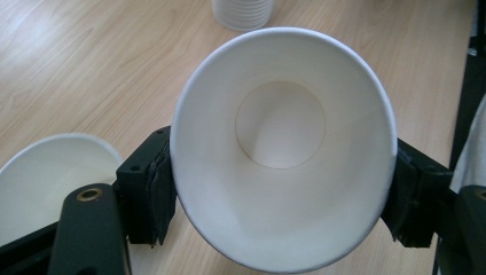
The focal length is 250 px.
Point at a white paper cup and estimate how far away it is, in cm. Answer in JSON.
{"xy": [243, 15], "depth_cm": 27.6}
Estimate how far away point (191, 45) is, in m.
0.280
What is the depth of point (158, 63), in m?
0.266
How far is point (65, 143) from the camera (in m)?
0.151
